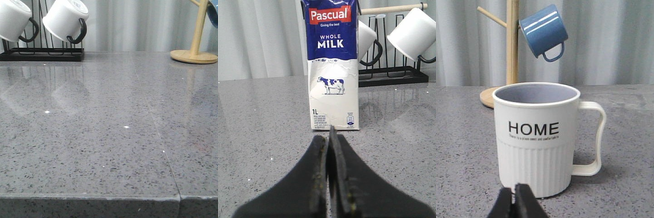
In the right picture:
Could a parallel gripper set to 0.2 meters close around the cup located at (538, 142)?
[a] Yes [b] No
[a] Yes
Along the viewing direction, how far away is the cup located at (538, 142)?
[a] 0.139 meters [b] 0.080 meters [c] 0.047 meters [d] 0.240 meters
[d] 0.240 meters
